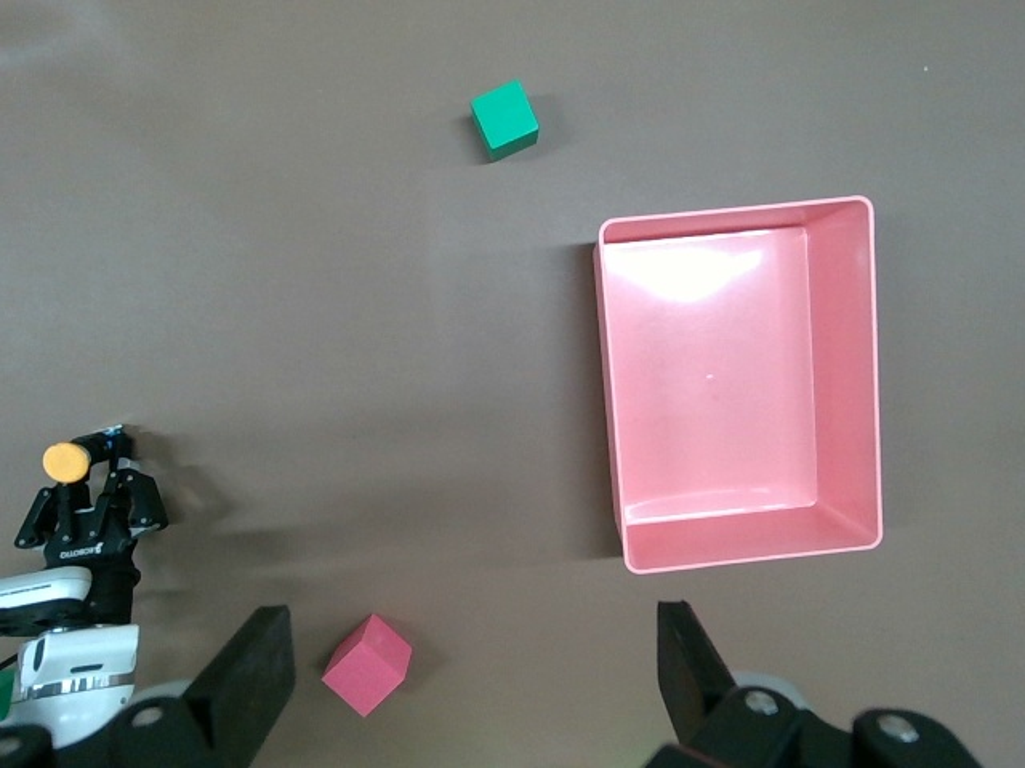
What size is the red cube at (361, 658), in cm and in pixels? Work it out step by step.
Physical span ≈ 7.1 cm
Endpoints: (343, 640), (393, 690)
Apparent span = √((393 - 343)² + (690 - 640)²) = 71 px
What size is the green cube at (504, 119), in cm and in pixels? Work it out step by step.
Physical span ≈ 5.9 cm
Endpoints: (491, 89), (518, 151)
Apparent span = √((518 - 491)² + (151 - 89)²) = 68 px
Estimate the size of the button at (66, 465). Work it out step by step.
Physical span ≈ 3.8 cm
Endpoints: (66, 442), (66, 484)
Apparent span = 484 - 442 = 42 px
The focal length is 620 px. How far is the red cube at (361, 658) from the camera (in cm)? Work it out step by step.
Depth = focal length · physical span / apparent span = 620 · 7.1 / 71 = 62.0 cm
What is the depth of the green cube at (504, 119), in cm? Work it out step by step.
Depth = focal length · physical span / apparent span = 620 · 5.9 / 68 = 53.8 cm
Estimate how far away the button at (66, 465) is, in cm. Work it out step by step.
Depth = focal length · physical span / apparent span = 620 · 3.8 / 42 = 56.1 cm
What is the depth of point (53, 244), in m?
0.620
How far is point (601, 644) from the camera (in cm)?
68.5
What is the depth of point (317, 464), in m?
0.654
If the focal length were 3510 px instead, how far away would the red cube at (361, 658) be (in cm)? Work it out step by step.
Depth = focal length · physical span / apparent span = 3510 · 7.1 / 71 = 351.0 cm
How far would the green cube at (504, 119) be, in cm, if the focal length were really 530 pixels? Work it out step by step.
Depth = focal length · physical span / apparent span = 530 · 5.9 / 68 = 46.0 cm
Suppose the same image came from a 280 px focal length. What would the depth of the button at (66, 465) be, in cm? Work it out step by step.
Depth = focal length · physical span / apparent span = 280 · 3.8 / 42 = 25.3 cm
